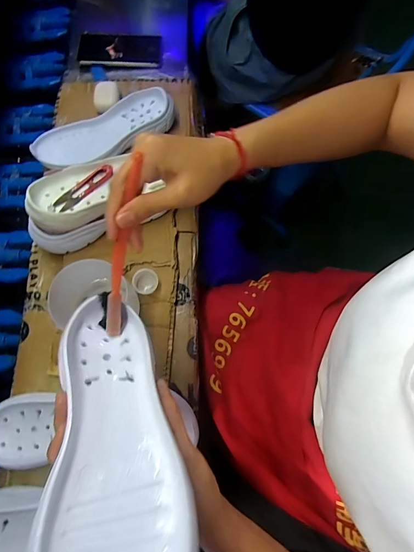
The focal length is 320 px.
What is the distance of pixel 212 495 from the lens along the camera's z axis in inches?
10.30

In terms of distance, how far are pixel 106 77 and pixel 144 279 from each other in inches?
16.87

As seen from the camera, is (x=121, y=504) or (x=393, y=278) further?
(x=393, y=278)

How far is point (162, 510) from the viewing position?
20.8cm

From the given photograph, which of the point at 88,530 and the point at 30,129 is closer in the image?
the point at 88,530

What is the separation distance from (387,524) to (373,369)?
9.8cm

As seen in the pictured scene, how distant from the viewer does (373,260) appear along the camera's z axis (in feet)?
4.138

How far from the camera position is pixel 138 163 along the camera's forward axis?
9.81 inches

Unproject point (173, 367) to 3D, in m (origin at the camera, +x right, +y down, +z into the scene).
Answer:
(-0.047, 0.123, 0.433)

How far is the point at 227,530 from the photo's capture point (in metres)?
0.260

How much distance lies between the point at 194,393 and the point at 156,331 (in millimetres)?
96

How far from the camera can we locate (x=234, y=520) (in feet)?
0.881

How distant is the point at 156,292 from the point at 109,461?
255mm

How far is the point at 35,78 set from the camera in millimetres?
648

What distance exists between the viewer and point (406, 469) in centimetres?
21.7

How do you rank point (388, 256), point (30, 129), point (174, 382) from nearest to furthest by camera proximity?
point (174, 382) < point (30, 129) < point (388, 256)

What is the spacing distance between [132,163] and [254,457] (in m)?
0.385

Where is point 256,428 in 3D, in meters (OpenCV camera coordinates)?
(0.062, 0.198, 0.427)

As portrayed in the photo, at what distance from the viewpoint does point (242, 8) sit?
72.8cm

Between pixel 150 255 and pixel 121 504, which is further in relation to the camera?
pixel 150 255

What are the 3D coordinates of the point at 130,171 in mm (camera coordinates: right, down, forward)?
(-61, -82, 251)

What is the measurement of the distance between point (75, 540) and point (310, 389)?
0.285 m

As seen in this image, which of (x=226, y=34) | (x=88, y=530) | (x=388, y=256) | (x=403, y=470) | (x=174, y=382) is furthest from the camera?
(x=388, y=256)
